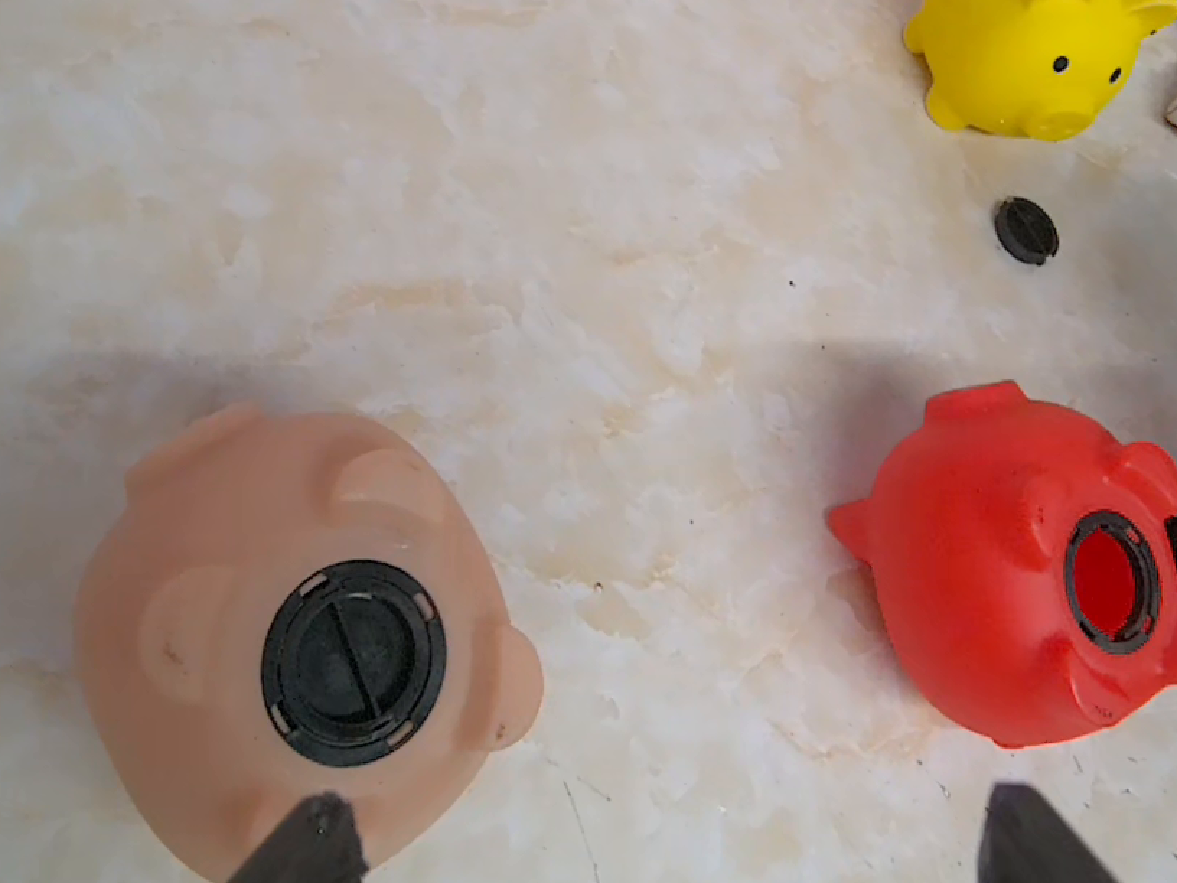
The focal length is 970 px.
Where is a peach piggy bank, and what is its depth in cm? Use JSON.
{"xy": [306, 652], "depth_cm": 23.1}
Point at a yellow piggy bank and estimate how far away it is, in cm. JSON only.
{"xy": [1027, 28], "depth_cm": 47.4}
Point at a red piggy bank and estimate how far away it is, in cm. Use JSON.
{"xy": [1008, 527], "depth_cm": 31.6}
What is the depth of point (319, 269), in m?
0.38
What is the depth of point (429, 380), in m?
0.37
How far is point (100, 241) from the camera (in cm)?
35.2
